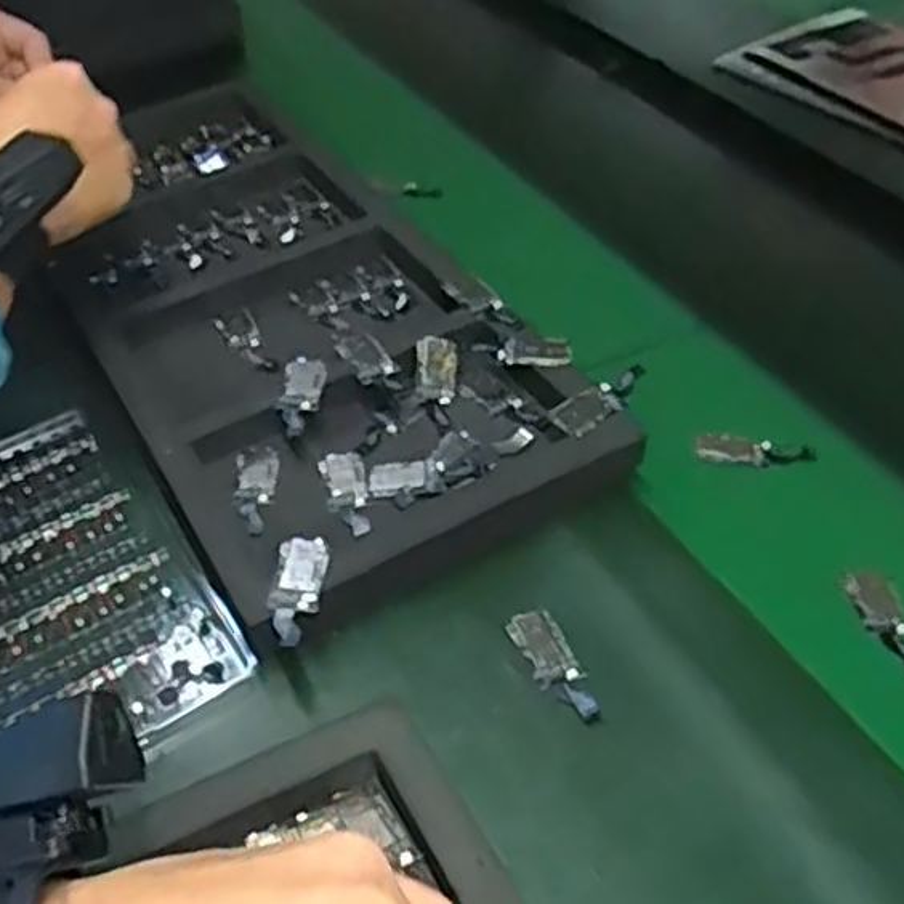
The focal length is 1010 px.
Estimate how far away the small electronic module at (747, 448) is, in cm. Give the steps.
Edge pixels: (693, 444), (816, 457)
Actual size ~ 6.6 cm
Size in the image = sqrt((816 - 693)**2 + (457 - 444)**2) = 124 px
Distance from the camera = focal length * actual size / size in the image = 1010 * 6.6 / 124 = 53.8 cm
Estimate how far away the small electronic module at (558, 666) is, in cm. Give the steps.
Edge pixels: (522, 612), (588, 724)
Actual size ~ 5.7 cm
Size in the image = sqrt((588 - 522)**2 + (724 - 612)**2) = 130 px
Distance from the camera = focal length * actual size / size in the image = 1010 * 5.7 / 130 = 44.3 cm
